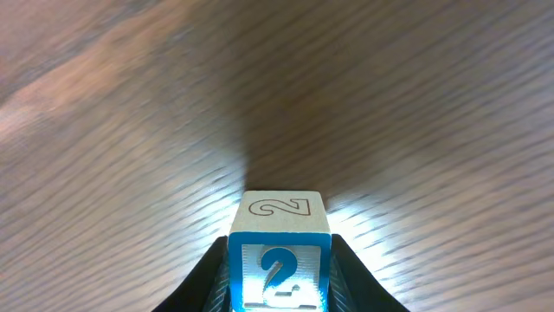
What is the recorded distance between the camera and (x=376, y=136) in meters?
0.099

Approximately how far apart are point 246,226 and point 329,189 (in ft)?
0.128

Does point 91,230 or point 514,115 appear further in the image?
point 91,230

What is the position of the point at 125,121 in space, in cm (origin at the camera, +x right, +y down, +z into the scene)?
(-5.8, -1.3, 10.9)

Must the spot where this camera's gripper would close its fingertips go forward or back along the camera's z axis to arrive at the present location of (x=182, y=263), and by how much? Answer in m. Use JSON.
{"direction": "forward", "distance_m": 0.030}

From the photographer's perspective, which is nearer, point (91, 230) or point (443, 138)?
point (443, 138)

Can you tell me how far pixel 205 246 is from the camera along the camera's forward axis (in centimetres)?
12.1

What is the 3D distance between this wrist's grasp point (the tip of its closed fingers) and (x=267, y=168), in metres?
0.032

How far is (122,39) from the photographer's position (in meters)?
0.100

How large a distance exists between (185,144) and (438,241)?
0.342 feet

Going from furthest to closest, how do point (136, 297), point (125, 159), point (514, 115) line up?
point (136, 297)
point (125, 159)
point (514, 115)

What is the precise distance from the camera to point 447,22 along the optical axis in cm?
8.6

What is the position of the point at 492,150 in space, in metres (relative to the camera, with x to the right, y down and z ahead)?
(0.075, -0.002, 0.096)

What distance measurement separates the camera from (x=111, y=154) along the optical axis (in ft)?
0.373

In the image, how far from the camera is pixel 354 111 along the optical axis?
0.097 meters

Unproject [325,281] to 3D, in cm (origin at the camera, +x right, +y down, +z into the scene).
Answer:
(1.2, 3.0, 6.6)

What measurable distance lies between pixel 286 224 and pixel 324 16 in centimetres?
6.7

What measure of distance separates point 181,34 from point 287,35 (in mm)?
37

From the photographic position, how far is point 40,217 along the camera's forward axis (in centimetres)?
12.7

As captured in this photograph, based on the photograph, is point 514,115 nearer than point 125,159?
Yes

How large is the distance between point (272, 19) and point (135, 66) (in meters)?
0.053

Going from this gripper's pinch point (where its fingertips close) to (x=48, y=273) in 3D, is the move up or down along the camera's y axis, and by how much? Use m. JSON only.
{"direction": "down", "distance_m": 0.024}

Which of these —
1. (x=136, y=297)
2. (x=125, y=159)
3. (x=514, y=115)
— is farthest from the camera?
(x=136, y=297)

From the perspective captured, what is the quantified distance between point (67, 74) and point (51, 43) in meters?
0.012

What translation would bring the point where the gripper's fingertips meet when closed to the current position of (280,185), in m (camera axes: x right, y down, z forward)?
(0.002, -0.023, 0.014)

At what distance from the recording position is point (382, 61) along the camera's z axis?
9.2 centimetres

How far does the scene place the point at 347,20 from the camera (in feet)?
0.294
